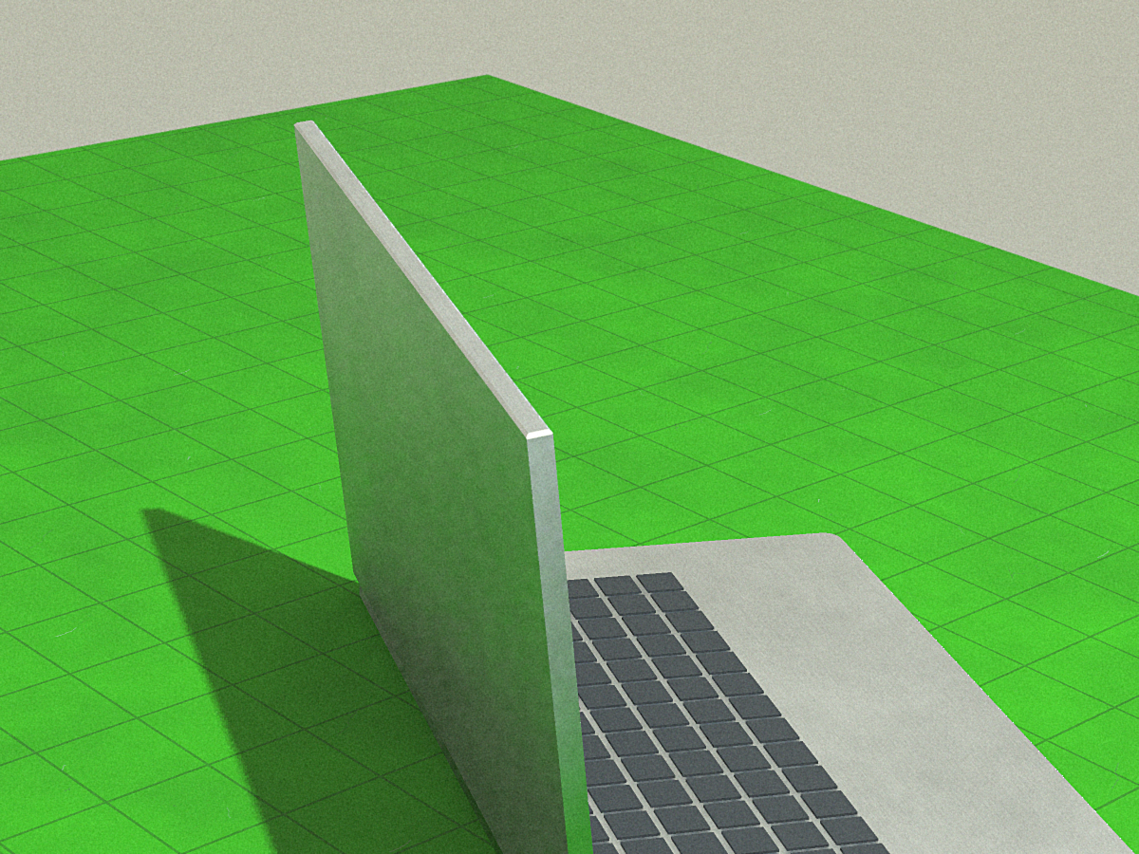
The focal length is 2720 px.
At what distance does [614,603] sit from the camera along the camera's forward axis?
1135 millimetres

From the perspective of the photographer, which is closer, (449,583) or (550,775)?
(550,775)

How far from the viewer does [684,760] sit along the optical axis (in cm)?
101.4

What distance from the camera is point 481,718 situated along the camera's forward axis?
0.942 m

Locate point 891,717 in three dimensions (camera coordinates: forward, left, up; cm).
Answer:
(105.8, -12.6, -11.3)

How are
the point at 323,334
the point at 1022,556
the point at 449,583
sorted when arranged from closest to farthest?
1. the point at 449,583
2. the point at 323,334
3. the point at 1022,556

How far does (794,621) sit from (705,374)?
31.6 centimetres

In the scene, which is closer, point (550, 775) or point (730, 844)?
point (550, 775)

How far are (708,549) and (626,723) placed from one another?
171 mm

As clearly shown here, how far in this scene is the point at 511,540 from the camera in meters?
0.836

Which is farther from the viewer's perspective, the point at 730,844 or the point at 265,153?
the point at 265,153

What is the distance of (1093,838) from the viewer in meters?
0.982

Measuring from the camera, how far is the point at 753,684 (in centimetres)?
107.5

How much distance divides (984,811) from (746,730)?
0.099 meters

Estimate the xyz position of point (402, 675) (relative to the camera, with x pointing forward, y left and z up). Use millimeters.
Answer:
(1086, 67, -99)

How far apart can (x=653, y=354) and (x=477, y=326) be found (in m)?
0.098

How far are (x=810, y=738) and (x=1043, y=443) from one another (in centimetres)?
37.8

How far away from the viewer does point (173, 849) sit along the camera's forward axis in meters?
0.958

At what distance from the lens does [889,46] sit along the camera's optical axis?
4.788 m

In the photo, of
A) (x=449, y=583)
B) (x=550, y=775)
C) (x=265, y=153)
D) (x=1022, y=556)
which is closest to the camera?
(x=550, y=775)

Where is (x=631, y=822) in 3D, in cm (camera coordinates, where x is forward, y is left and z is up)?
(97.0, -2.2, -14.1)

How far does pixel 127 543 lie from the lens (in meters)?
1.191

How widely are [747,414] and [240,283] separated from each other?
0.315 metres
